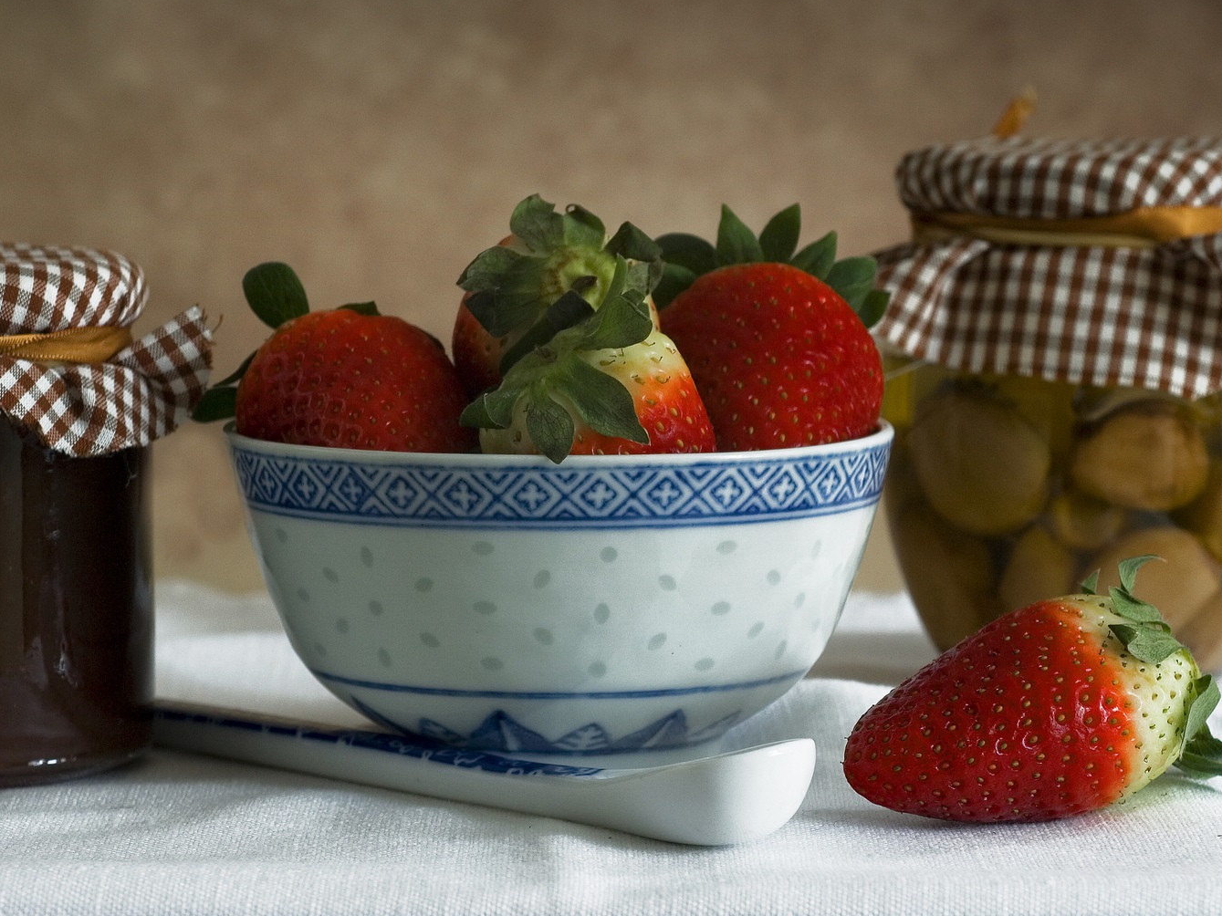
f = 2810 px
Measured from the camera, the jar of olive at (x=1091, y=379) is 22 inches away.
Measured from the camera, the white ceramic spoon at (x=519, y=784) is 18 inches away.
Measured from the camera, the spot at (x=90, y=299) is 19 inches away.
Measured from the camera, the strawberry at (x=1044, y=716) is 18 inches away.
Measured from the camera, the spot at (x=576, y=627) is 18 inches away.
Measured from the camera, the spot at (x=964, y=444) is 23 inches away.
